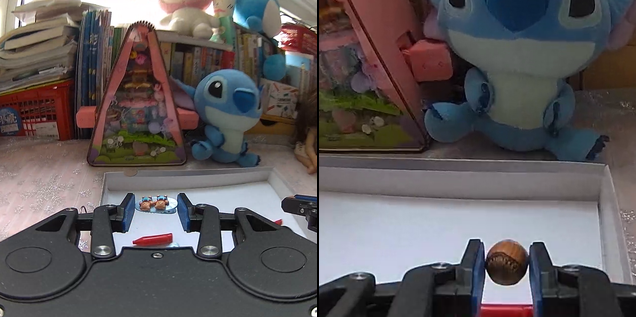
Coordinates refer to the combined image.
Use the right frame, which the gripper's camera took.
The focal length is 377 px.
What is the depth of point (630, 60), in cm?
36.8
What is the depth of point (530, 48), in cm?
27.6
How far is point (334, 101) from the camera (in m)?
0.341
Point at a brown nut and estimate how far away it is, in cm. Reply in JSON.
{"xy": [506, 262], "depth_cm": 12.8}
